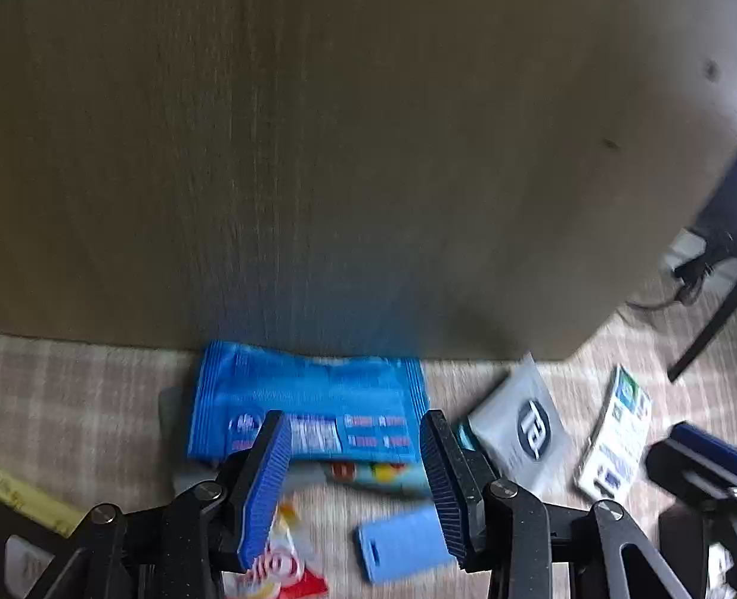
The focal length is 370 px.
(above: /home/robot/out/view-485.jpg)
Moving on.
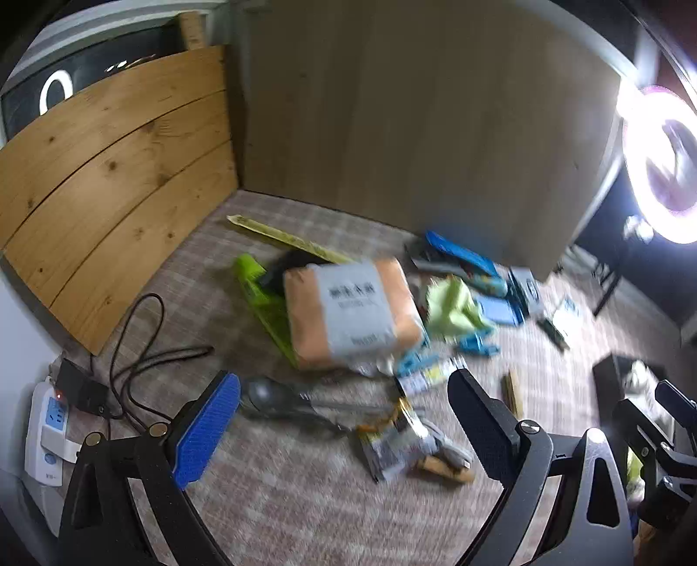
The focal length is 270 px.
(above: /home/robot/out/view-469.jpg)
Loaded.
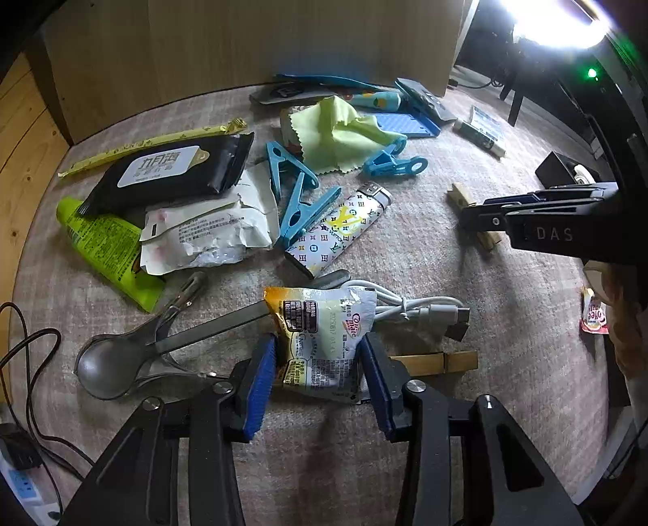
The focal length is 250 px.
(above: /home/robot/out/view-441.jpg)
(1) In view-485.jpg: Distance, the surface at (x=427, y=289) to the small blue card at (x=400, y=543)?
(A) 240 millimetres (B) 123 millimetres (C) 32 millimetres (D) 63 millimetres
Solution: B
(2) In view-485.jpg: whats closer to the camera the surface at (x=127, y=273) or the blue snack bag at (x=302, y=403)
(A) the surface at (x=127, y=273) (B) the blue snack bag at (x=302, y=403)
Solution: A
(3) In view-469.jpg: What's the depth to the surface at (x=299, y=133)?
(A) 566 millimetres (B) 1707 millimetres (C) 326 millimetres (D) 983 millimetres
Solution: C
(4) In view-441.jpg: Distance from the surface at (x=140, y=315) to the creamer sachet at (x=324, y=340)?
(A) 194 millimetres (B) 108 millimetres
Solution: B
